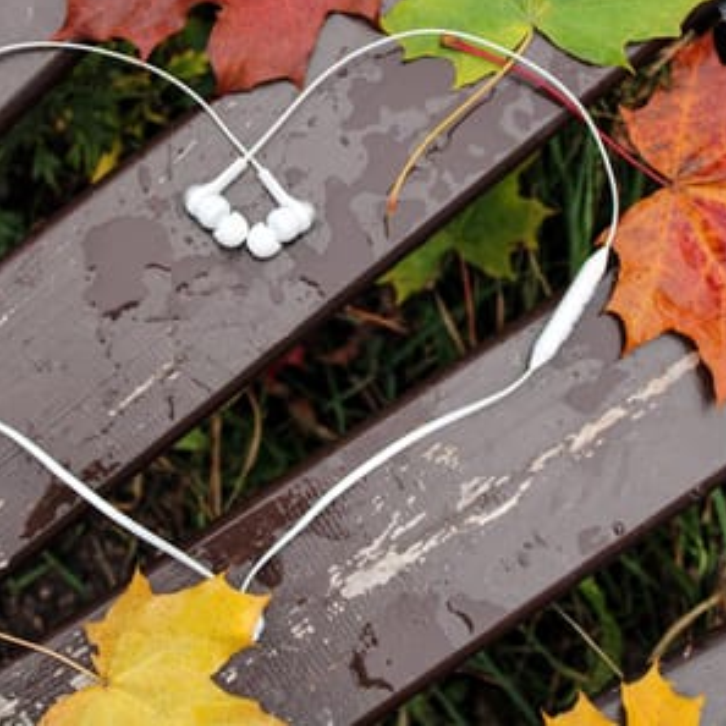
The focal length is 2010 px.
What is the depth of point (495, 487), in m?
0.707
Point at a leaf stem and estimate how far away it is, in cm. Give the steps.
Position in the image: (563, 101)
Opposite edges: (443, 37), (668, 182)
Size in pixels = √((668 - 443)² + (182 - 37)²) = 268 px
Physical size ≈ 9.8 cm
Distance from the camera = focal length × physical size / size in pixels = 2010 × 9.8 / 268 = 73.5 cm
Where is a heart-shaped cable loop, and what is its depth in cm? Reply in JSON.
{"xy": [233, 233], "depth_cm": 69.4}
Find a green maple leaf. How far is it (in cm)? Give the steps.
Position in the image: (475, 238)
Opposite edges: (389, 284), (543, 204)
Size in pixels = √((543 - 389)² + (284 - 204)²) = 174 px
Physical size ≈ 7.2 cm
Distance from the camera = focal length × physical size / size in pixels = 2010 × 7.2 / 174 = 83.2 cm
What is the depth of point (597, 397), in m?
0.706
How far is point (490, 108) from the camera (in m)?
0.709
